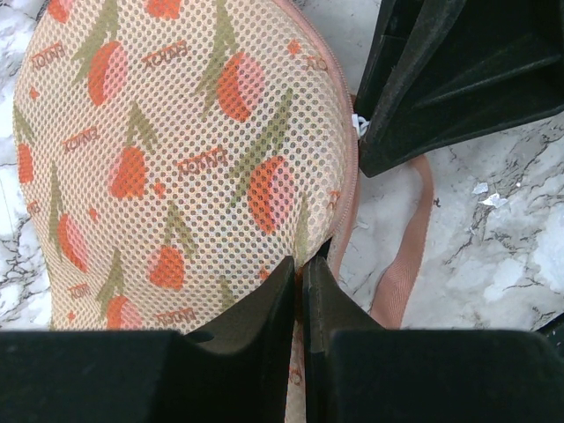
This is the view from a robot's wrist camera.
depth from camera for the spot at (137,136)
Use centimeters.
17.0 cm
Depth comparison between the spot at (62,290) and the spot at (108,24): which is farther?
the spot at (62,290)
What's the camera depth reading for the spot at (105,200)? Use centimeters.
17.4 cm
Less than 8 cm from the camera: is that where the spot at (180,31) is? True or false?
false
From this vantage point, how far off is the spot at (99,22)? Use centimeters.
17.9 cm
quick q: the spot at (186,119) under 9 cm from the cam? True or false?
false
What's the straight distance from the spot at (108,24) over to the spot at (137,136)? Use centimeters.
5.4 cm
